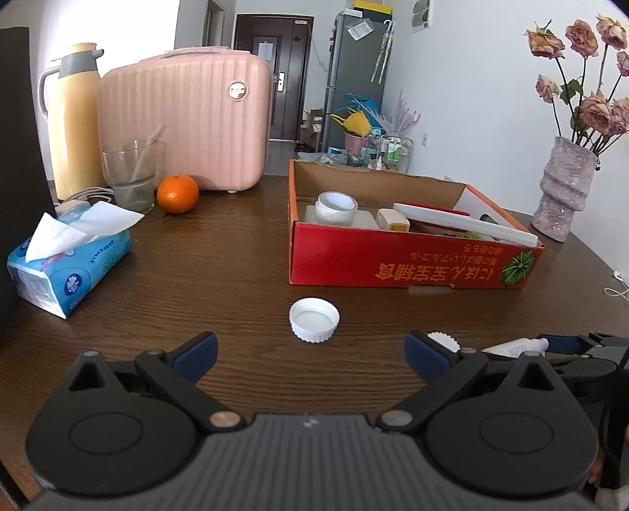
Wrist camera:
the point at (504, 160) minus the point at (533, 304) depth: 27.2 in
closer to viewer the red cardboard box at (413, 263) vs the point at (383, 158): the red cardboard box at (413, 263)
farther target (the tissue pack at (67, 261), the pink case at (185, 118)): the pink case
the bottle at (515, 347) distance to camera: 8.4 in
larger camera distance the point at (416, 121) or the white cap at (315, 319): the point at (416, 121)
estimated depth of the point at (405, 383): 8.4 in
depth at the point at (309, 343): 9.5 in
camera-to-point at (173, 251) distance: 13.0 in
